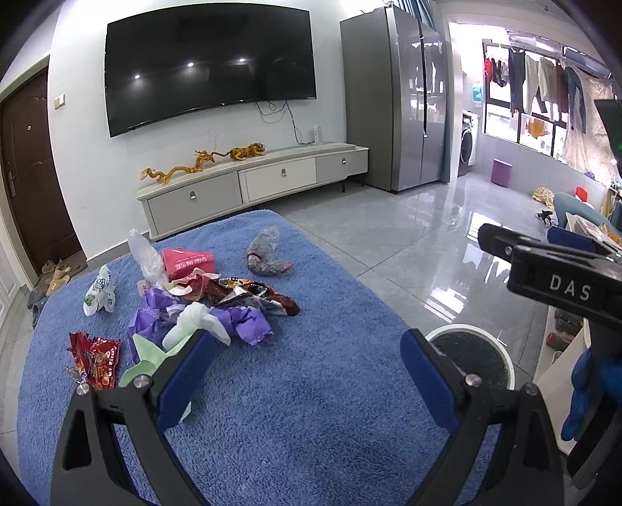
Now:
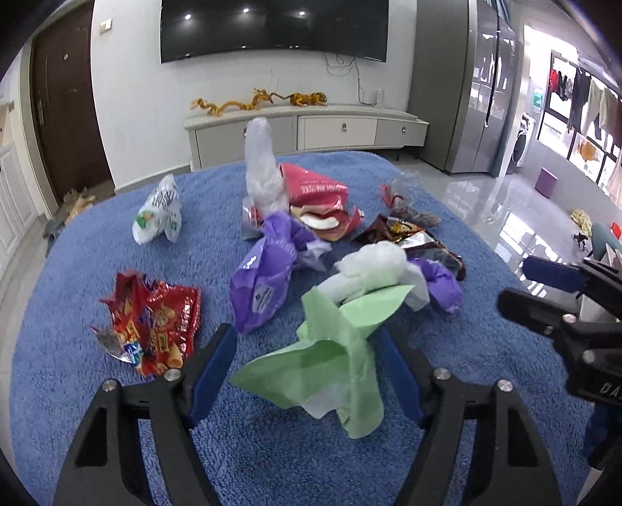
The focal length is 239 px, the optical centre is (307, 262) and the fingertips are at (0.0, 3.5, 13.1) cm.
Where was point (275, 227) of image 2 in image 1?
[148, 300]
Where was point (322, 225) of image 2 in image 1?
[183, 292]
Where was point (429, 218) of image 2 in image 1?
[277, 266]
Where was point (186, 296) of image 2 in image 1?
[113, 345]
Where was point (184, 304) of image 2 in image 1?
[111, 350]
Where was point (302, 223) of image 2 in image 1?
[168, 294]
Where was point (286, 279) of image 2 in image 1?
[153, 331]
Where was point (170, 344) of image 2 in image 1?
[103, 372]
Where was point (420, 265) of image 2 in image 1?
[229, 312]
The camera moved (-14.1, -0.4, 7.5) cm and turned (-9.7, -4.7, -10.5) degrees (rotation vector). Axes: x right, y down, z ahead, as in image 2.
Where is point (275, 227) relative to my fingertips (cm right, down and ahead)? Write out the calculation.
In image 1: (148, 300)
Lens distortion: too large to triangulate
Estimated depth ≈ 16.5 cm
Right of the camera = (x − centre x) × depth / focal length = (275 − 307) × 16.5 / 239 = -2.2 cm
Down from the camera = (y − centre y) × depth / focal length = (227 − 262) × 16.5 / 239 = -2.4 cm
Offset = (right, down, depth) − fingertips = (-2.2, -2.4, 16.5) − (0.0, 3.5, 13.1) = (-2.2, -5.9, 3.4) cm
If I closed now, would that point be between the fingertips? no
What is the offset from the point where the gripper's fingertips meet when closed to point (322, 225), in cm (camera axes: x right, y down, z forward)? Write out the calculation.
In image 1: (183, 292)
Lens distortion: too large to triangulate
Estimated depth ≈ 19.3 cm
Right of the camera = (x − centre x) × depth / focal length = (322 − 307) × 19.3 / 239 = 1.2 cm
Down from the camera = (y − centre y) × depth / focal length = (225 − 262) × 19.3 / 239 = -3.0 cm
Offset = (right, down, depth) − fingertips = (1.2, -3.0, 19.3) − (0.0, 3.5, 13.1) = (1.2, -6.5, 6.2) cm
If I closed now, would that point be between the fingertips? no
